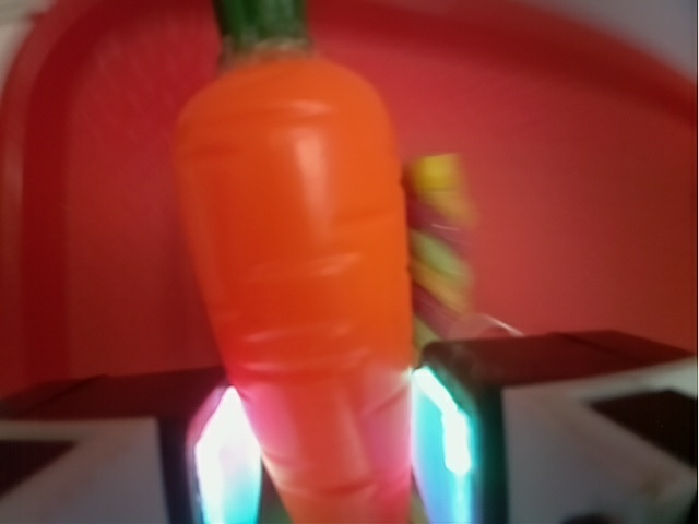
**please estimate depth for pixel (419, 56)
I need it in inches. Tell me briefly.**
Pixel (419, 56) has a depth from the camera of 5.3 inches.

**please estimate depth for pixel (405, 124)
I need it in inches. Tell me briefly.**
Pixel (405, 124) has a depth from the camera of 5.4 inches.

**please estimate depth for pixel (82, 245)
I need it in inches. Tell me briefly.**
Pixel (82, 245) has a depth from the camera of 4.7 inches.

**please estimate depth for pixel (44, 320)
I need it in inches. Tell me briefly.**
Pixel (44, 320) has a depth from the camera of 4.5 inches.

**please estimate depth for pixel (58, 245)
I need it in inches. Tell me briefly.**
Pixel (58, 245) has a depth from the camera of 4.6 inches.

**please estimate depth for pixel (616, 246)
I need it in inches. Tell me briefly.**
Pixel (616, 246) has a depth from the camera of 6.4 inches.

